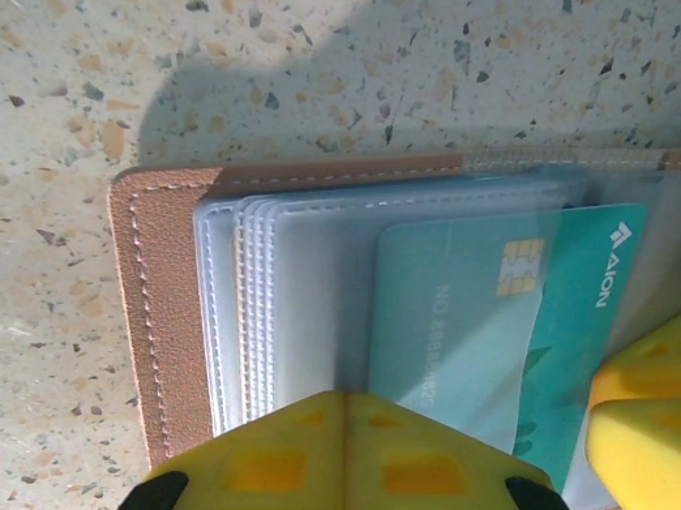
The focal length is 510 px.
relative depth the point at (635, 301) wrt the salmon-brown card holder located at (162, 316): 1 inch
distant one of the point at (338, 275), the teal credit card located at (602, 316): The teal credit card located at (602, 316)
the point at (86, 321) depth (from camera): 3 inches
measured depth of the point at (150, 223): 3 inches
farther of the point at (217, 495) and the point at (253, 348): The point at (253, 348)
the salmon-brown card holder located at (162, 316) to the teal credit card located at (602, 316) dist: 3 inches
